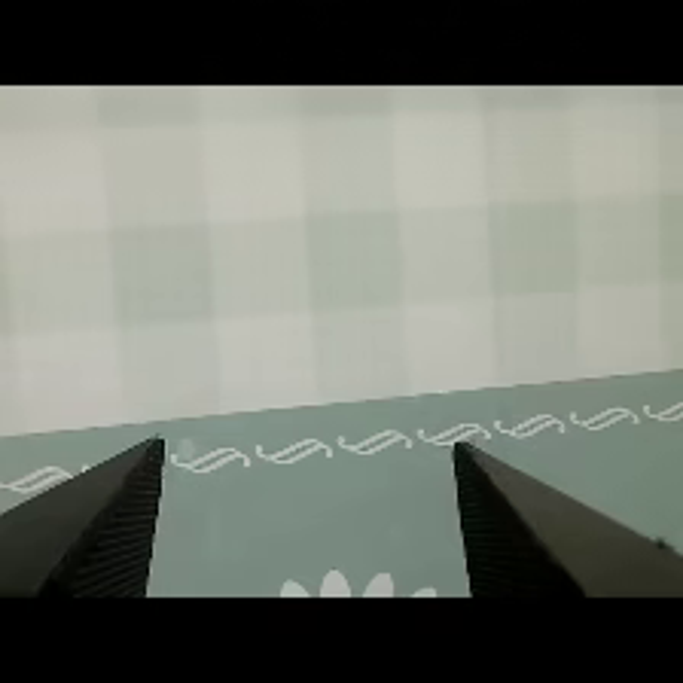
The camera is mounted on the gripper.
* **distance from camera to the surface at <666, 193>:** 32.1 centimeters.
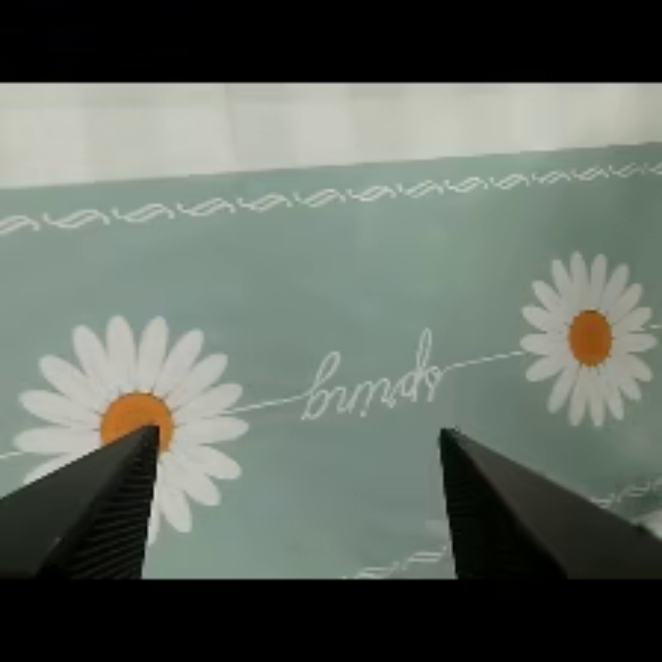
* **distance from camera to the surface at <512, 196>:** 47.0 centimeters.
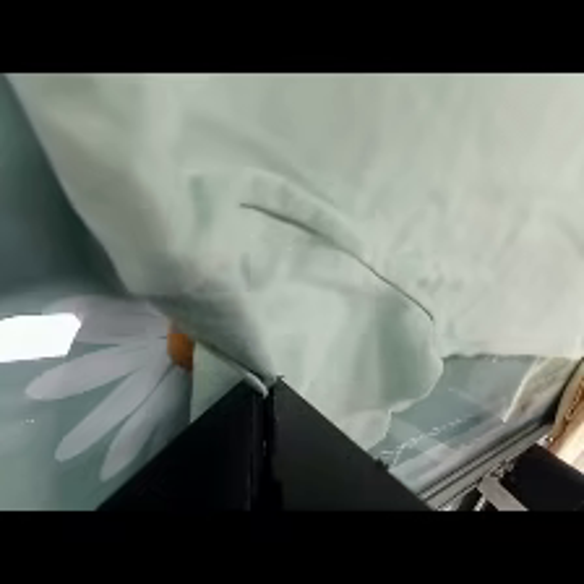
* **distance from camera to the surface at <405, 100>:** 21.6 centimeters.
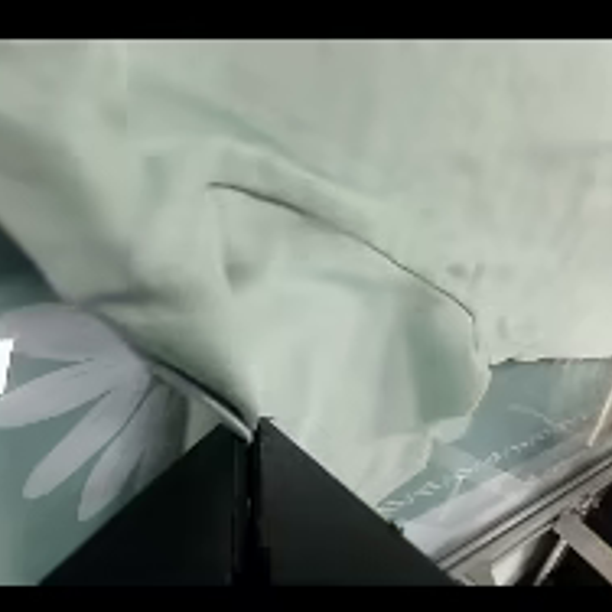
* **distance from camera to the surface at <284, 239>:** 22.1 centimeters.
